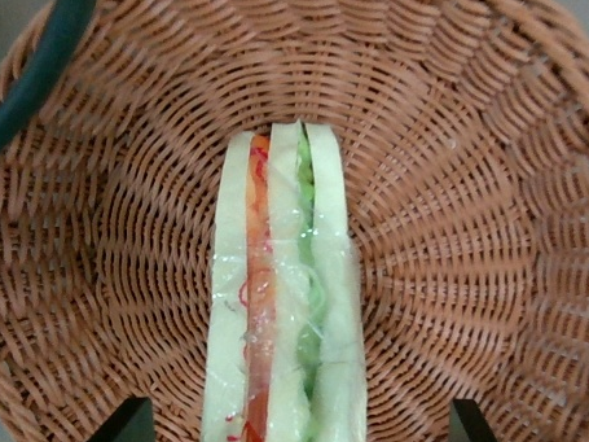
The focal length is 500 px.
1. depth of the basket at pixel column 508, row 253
Around 226 millimeters
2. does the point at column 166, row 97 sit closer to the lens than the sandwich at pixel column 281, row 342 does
No
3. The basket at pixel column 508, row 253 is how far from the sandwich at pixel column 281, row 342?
Around 126 millimeters
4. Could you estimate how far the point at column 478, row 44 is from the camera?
Around 196 millimeters
